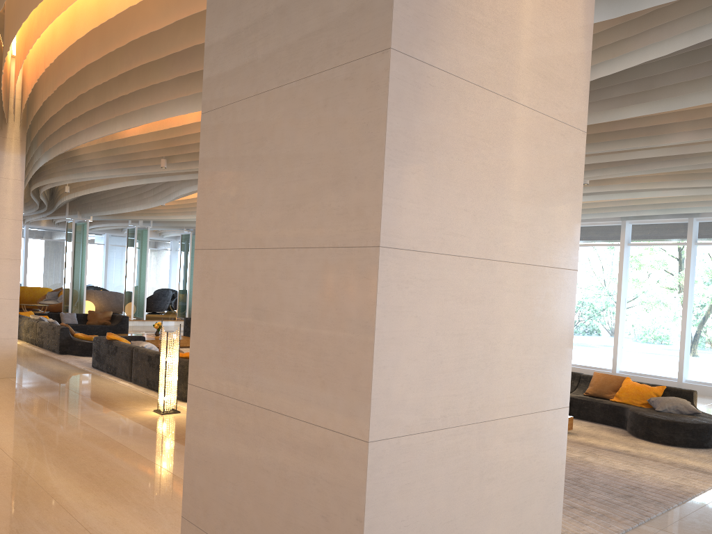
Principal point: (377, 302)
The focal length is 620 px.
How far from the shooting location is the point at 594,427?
838cm

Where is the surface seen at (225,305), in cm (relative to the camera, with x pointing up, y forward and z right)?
(-1, 264, -65)

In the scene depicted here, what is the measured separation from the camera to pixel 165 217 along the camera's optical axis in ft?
62.1

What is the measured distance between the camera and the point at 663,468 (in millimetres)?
6516

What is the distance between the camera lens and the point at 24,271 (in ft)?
82.2

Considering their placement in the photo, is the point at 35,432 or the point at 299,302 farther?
the point at 35,432

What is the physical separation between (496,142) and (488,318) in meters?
0.67

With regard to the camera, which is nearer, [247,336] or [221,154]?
[247,336]

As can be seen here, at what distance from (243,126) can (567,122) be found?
1388mm

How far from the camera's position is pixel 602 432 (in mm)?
8098

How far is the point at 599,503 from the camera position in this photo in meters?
5.26

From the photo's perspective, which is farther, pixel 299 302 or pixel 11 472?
pixel 11 472

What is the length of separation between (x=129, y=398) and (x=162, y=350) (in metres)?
1.30

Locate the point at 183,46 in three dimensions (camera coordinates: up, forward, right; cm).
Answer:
(226, 543, -170)

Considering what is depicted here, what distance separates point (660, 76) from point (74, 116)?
6.72 meters

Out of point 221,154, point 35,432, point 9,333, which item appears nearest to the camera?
point 221,154

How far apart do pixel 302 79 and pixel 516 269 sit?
110 cm

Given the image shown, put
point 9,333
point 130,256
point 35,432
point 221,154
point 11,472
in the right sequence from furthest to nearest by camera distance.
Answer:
point 130,256 > point 9,333 > point 35,432 > point 11,472 > point 221,154

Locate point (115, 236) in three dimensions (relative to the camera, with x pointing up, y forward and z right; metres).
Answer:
(2.98, 27.64, -11.73)

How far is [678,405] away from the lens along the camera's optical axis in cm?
812

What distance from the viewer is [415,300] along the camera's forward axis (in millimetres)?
2080

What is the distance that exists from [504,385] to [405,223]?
33.3 inches

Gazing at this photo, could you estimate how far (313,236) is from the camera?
2.20 meters
